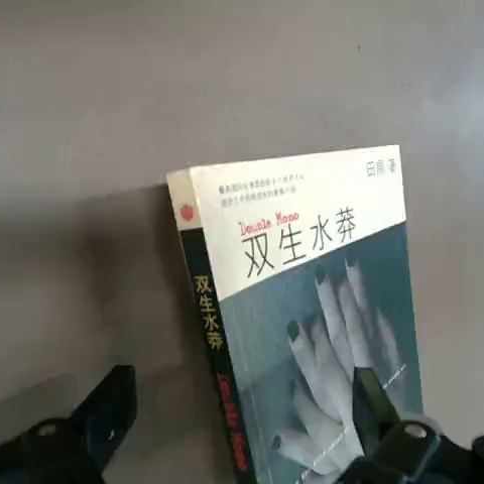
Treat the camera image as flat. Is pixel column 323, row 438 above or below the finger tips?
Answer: below
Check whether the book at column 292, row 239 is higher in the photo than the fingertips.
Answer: yes
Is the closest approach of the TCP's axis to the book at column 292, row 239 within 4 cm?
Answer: no
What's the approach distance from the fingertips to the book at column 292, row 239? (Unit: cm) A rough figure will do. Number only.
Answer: 3
